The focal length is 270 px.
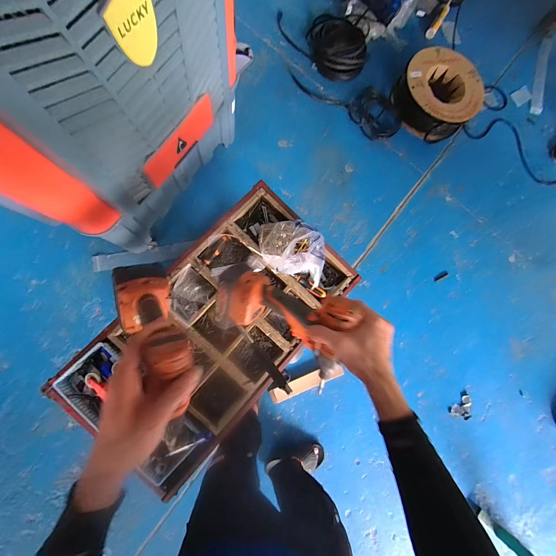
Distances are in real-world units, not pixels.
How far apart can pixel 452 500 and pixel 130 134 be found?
0.873 m

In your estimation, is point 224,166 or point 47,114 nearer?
point 47,114

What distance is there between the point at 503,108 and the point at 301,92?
1.204 metres

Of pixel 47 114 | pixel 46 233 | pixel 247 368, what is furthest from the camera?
pixel 46 233

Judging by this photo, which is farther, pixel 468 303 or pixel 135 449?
pixel 468 303

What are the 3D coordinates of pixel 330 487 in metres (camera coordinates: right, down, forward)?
(0.246, 0.975, 1.252)

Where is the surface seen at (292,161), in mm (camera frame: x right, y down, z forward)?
(75, -623, 1440)

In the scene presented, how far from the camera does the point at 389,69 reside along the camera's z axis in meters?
1.520

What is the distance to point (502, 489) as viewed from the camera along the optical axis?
1.302 m

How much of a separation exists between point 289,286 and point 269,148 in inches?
41.94

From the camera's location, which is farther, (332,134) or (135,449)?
(332,134)

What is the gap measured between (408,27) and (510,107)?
0.766 metres

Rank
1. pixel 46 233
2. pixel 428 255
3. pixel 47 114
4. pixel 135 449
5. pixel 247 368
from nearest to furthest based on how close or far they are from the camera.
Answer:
pixel 135 449 < pixel 47 114 < pixel 247 368 < pixel 46 233 < pixel 428 255

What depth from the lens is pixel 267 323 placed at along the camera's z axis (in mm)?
641

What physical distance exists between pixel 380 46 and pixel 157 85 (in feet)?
5.067

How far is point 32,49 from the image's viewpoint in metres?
0.389

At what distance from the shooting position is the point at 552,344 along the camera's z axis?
4.726 ft

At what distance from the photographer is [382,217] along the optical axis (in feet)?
4.754

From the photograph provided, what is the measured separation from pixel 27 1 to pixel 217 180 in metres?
1.015

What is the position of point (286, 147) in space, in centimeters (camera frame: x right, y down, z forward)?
(4.7, -69.9, 144.4)

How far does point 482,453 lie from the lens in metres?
1.323

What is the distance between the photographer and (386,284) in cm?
144.1

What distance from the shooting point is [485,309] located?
1.451m
